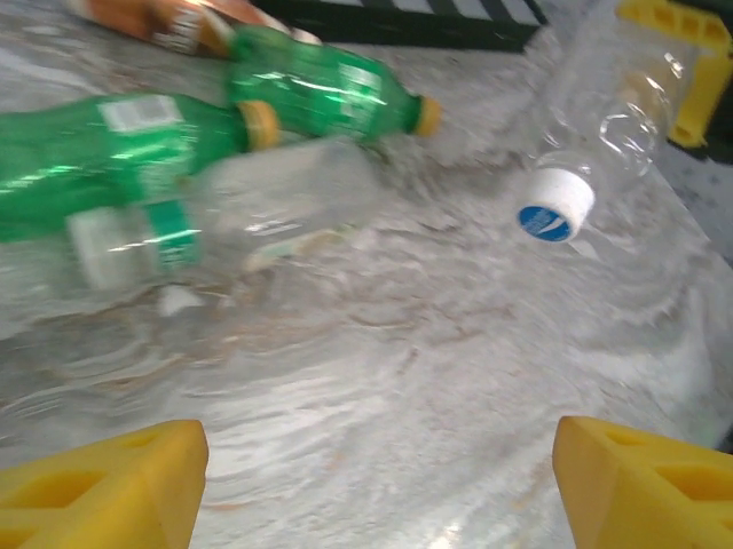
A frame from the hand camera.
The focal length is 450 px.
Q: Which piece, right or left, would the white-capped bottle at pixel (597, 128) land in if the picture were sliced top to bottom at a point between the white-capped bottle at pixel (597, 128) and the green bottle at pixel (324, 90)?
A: right
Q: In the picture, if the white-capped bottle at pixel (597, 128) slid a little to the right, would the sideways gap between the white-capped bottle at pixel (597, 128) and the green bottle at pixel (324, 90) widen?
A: yes
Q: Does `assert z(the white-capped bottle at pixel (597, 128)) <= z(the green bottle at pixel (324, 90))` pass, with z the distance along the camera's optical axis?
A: yes
